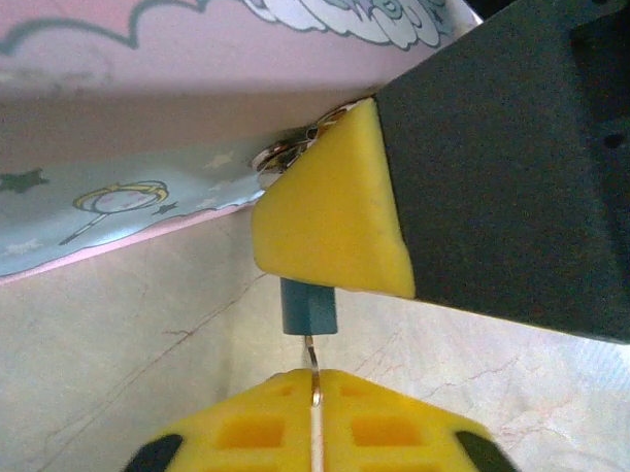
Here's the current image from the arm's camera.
How far away does the point at (459, 142) sit from the point where this was shot? Roughly is fine. Spell it out.
Six centimetres

distance camera the point at (346, 171)
Roughly is fine. Spell it out.
Seven centimetres

Farther one, the point at (562, 465) or the point at (14, 340)?
The point at (562, 465)

which one is more distant the point at (448, 95) or the point at (449, 330)
The point at (449, 330)

Estimate how far from the lens the point at (334, 449) is. Roughly is fine. Spell it out.
Six centimetres

How far are the point at (334, 449) and the point at (346, 171) from each other? Roughly is fine. Spell it out.
Four centimetres

